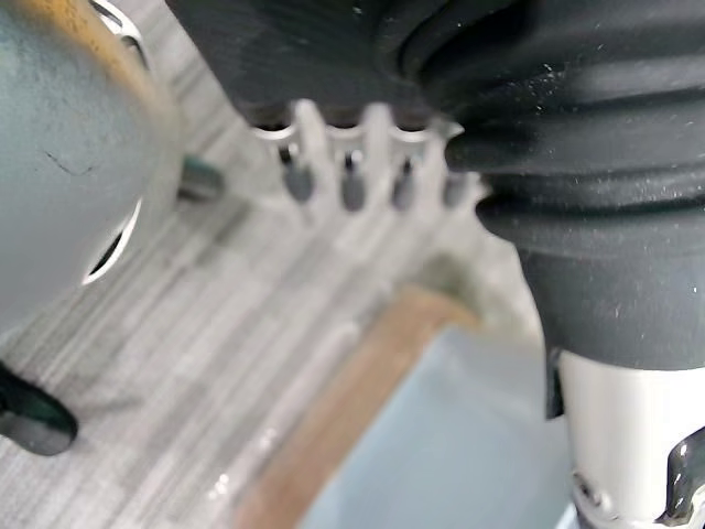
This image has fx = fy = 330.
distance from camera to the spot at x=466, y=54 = 5.6 cm
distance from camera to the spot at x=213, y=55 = 8.0 cm
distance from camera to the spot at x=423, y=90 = 7.2 cm
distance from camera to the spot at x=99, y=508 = 53.2 cm
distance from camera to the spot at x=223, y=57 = 8.1 cm
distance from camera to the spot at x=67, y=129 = 12.7 cm
